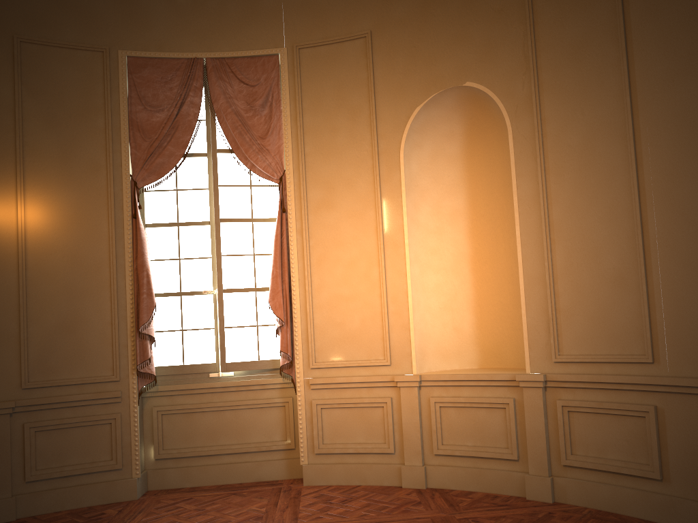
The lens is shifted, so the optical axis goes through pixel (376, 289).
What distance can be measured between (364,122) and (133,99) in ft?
6.52

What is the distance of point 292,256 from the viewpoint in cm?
518

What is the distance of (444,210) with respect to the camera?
5170 millimetres

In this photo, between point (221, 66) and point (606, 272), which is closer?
point (606, 272)

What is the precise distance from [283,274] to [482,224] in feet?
5.69

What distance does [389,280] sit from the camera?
497 centimetres

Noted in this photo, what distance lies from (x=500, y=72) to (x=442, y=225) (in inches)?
51.1

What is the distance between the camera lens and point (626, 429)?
3.87 metres

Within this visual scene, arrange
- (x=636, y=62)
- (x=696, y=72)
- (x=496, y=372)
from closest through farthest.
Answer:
1. (x=696, y=72)
2. (x=636, y=62)
3. (x=496, y=372)

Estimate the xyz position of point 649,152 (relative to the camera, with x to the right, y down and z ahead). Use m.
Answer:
(1.68, -0.84, 3.72)

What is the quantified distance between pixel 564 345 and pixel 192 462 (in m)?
3.28

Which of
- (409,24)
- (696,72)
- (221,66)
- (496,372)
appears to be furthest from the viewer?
(221,66)

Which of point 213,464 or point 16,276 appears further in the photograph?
point 213,464

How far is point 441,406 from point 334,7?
3501mm

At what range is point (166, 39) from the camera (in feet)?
17.3

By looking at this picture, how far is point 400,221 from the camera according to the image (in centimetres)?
495

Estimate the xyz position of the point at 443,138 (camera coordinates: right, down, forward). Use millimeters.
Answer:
(568, -1289, 5163)

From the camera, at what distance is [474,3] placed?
15.4 feet

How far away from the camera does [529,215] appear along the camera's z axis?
4377mm

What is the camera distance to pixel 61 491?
4.71 meters

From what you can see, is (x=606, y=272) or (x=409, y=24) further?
(x=409, y=24)

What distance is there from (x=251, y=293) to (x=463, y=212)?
1.97 metres

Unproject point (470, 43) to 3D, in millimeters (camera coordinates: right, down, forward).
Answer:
(728, -1909, 4696)
